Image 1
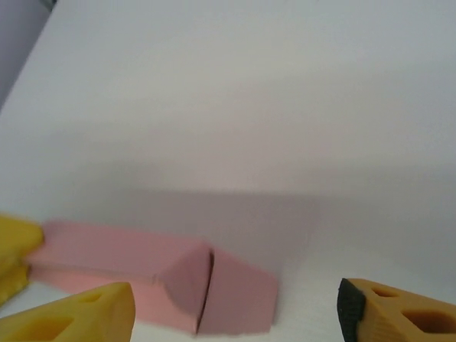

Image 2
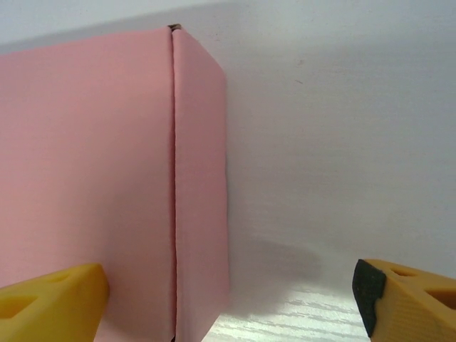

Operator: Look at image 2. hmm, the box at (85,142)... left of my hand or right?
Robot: To center on the box at (85,142), the arm must translate left.
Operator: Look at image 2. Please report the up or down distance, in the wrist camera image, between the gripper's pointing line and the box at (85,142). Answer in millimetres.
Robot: Seen from the wrist camera, the box at (85,142) sits off the gripper axis vertically, at 39 mm up.
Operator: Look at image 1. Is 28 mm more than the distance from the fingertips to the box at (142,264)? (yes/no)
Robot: No
